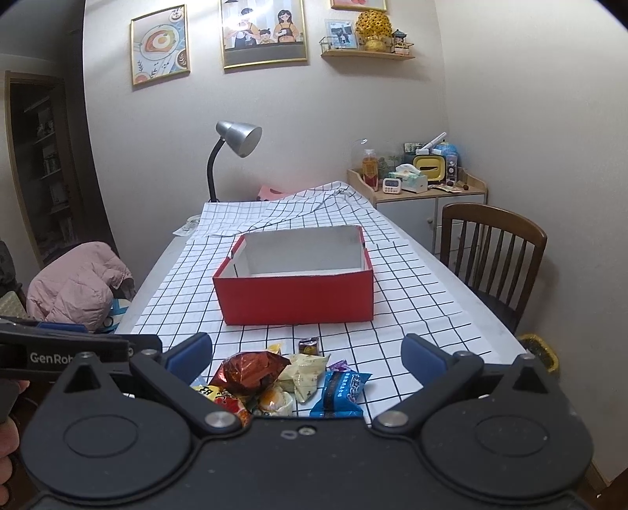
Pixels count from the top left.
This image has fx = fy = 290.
Reading the image from its top edge downward, does the blue packet at pixel (341, 394) come after the desk lamp?
A) yes
B) no
A
The gripper is over the blue packet at pixel (341, 394) and must go to the desk lamp. Which way across the image should it move, right or left?
A) left
B) right
A
Is it correct to say that the blue packet at pixel (341, 394) sits nearer to the camera than the desk lamp?
A) yes
B) no
A
